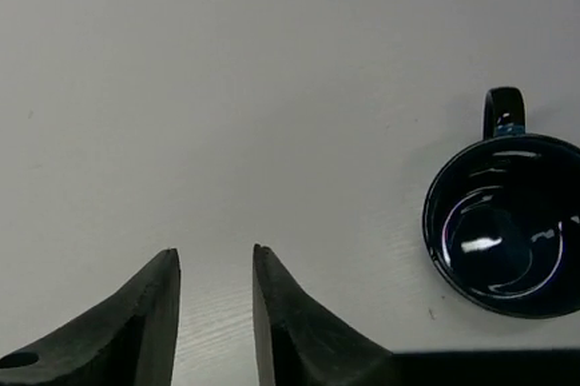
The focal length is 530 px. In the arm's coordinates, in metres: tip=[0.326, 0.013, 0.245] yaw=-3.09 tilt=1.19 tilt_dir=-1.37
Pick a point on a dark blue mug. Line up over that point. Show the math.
Dark blue mug: at (529, 229)
Going straight down, the gripper lands at: (343, 310)
Gap right in the picture ≈ 0.114 m
Gap up in the picture ≈ 0.043 m
Picture right, in the arm's axes = (cos(yaw), sin(yaw)) = (cos(-3.09), sin(-3.09)) = (-0.999, -0.052)
Picture up, in the arm's axes = (-sin(yaw), cos(yaw)) = (0.052, -0.999)
Move = gap right * picture right + gap up * picture up = 0.114 * (-0.999, -0.052) + 0.043 * (0.052, -0.999) = (-0.112, -0.049) m
Target = tip + move = (0.326, 0.013) + (-0.112, -0.049) = (0.214, -0.036) m
Length of the move = sqrt((-0.112)^2 + (-0.049)^2) = 0.122 m
Lined up before the move (within 0.02 m)? 0.122 >= 0.02, so no
